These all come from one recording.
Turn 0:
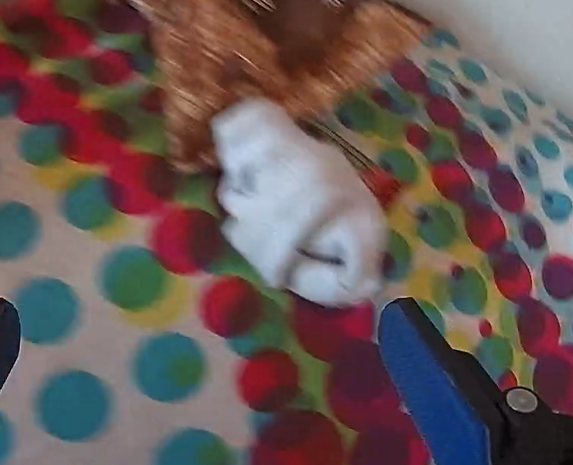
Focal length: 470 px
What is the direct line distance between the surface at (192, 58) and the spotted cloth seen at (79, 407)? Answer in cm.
12.7 cm.
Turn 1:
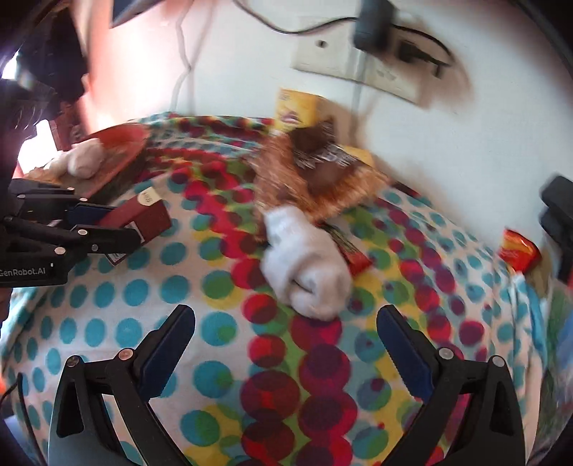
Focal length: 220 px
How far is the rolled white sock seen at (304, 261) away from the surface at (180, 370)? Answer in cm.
10.2 cm.
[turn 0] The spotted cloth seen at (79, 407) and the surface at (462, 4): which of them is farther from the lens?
The surface at (462, 4).
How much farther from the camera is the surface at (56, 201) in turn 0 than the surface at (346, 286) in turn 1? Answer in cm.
2.9 cm.
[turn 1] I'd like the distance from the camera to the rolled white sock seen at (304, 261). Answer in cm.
12.3 cm.
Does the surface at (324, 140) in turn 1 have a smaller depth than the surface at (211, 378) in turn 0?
Nope.
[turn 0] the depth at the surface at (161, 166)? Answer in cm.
17.8 cm.
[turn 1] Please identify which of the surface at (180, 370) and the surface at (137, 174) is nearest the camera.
The surface at (180, 370).
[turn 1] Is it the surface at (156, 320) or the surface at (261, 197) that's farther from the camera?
The surface at (261, 197).
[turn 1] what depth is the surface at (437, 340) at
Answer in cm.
12.9 cm.
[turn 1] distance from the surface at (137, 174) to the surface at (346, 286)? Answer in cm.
27.4 cm.
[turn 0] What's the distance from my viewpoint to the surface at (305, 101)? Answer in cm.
17.5 cm.
